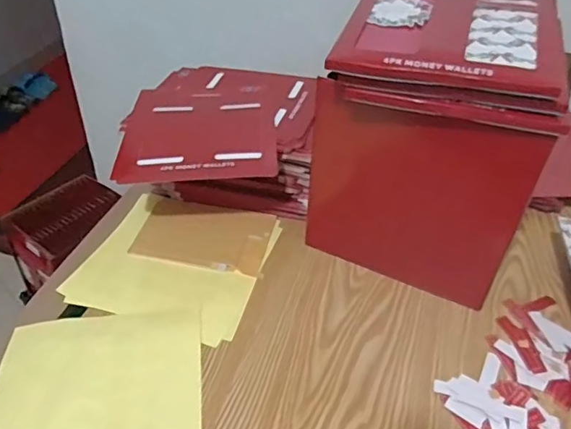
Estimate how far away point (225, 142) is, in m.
0.70
